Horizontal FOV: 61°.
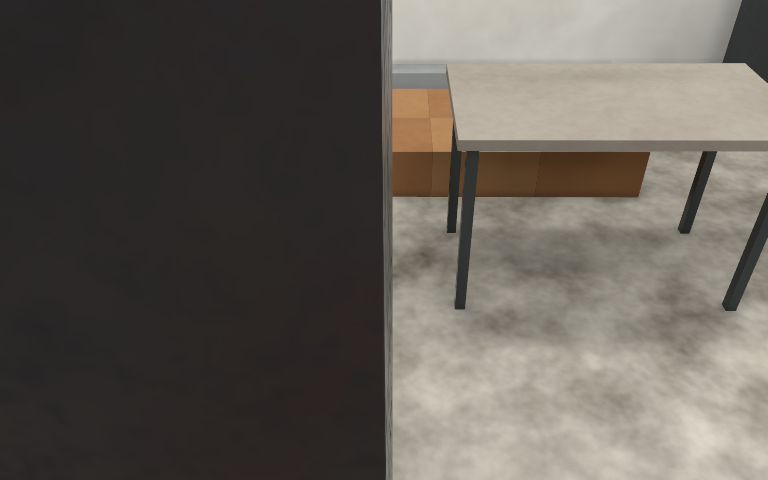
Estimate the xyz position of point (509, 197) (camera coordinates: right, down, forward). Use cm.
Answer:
(60.8, -20.6, 314.9)

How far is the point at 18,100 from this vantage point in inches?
11.82

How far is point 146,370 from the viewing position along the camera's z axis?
410 millimetres

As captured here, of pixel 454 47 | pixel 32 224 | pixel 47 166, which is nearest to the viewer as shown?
pixel 47 166

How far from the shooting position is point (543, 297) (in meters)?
2.57

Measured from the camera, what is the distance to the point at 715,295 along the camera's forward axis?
8.450 ft

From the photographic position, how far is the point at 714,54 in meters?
4.11

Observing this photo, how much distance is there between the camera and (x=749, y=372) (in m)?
2.26

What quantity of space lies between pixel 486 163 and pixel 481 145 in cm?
101.3

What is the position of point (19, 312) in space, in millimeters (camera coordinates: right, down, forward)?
(-214, 43, 382)

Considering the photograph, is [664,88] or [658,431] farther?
[664,88]

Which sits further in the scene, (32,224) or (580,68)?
(580,68)

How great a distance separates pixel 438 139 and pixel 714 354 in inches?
58.93

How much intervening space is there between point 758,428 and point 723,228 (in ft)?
3.71

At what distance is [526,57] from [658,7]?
82.0cm

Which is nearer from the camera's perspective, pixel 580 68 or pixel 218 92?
pixel 218 92

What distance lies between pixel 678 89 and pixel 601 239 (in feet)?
2.54

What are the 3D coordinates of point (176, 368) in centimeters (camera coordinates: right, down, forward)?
(-13.0, 8.1, 40.9)

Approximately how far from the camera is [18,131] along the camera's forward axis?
31.0 centimetres

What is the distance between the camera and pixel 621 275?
2678 millimetres

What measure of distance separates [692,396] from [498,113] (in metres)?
1.15

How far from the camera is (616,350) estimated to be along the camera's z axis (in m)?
2.35

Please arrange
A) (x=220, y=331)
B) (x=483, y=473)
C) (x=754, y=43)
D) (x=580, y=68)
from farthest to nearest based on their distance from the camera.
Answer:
(x=754, y=43) → (x=580, y=68) → (x=483, y=473) → (x=220, y=331)
